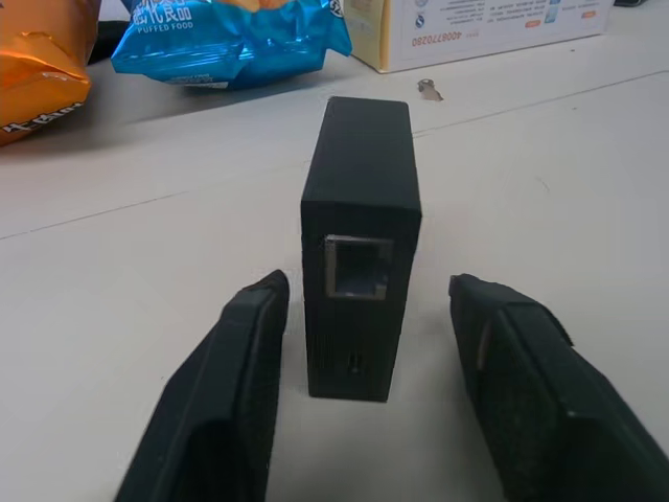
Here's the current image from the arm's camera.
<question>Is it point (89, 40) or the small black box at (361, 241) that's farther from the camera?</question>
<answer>point (89, 40)</answer>
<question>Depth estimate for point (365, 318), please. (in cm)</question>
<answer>8.3</answer>
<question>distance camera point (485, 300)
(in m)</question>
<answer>0.084</answer>
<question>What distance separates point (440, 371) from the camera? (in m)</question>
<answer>0.099</answer>
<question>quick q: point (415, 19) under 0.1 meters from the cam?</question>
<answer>No.</answer>
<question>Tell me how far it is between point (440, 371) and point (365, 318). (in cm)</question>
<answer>3.0</answer>
